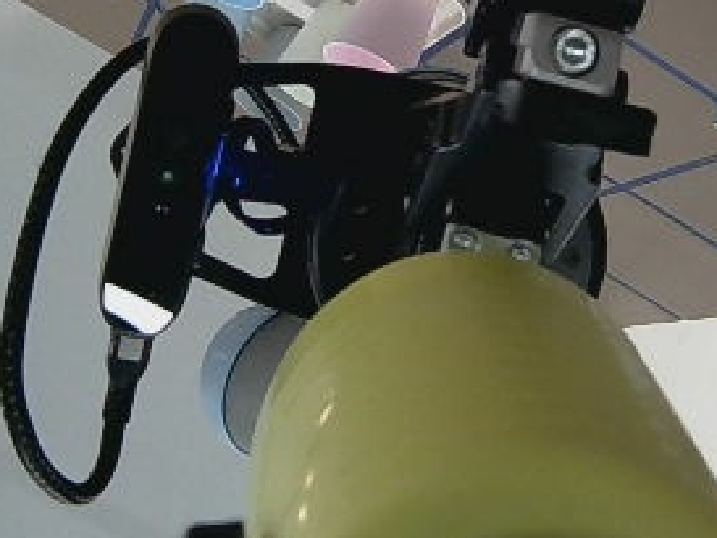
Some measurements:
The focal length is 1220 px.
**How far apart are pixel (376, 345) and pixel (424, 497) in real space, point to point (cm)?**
~4.3 cm

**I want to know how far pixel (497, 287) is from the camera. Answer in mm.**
~186 mm

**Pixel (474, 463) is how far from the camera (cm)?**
~13.9 cm

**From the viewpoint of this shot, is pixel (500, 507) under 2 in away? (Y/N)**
N

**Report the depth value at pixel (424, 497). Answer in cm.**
~13.6 cm

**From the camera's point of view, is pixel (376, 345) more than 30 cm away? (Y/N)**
N

